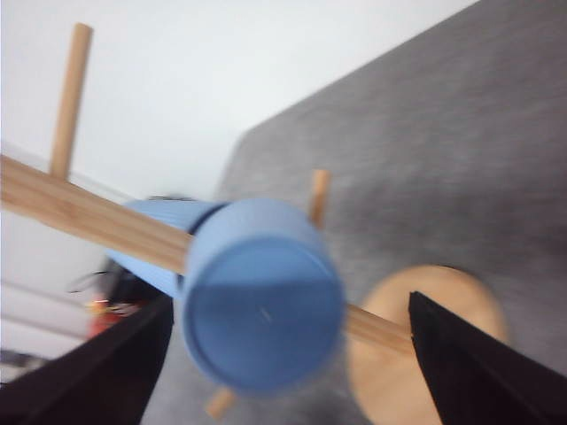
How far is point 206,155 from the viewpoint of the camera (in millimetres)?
1164

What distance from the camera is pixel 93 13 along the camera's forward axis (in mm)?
742

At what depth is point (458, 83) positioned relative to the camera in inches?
17.69

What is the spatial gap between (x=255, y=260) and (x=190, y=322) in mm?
29

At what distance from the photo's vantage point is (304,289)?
0.429 ft

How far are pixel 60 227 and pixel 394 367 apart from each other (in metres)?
0.281

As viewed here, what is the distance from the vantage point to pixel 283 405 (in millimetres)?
457

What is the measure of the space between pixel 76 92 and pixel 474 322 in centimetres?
31.1

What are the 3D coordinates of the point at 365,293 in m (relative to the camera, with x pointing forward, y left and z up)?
(0.430, -0.080, -0.088)

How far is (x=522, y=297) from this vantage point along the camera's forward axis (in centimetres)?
30.0

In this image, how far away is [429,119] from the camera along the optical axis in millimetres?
464

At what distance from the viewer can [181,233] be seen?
24.1cm

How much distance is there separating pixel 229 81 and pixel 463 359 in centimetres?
78.5

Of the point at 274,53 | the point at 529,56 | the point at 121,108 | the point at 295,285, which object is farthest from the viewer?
the point at 121,108

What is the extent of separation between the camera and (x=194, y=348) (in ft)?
0.424

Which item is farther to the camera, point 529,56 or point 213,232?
point 529,56

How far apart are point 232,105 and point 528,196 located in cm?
67.6

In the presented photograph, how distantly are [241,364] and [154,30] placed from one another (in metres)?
0.748

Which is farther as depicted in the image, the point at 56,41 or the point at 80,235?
the point at 56,41

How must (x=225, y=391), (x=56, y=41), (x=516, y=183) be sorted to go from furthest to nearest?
(x=56, y=41)
(x=516, y=183)
(x=225, y=391)

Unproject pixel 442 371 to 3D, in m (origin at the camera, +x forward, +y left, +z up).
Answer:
(0.103, -0.039, -0.041)

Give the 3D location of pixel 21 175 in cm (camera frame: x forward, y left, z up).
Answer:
(20.0, 13.4, 1.8)

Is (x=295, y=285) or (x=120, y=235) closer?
(x=295, y=285)
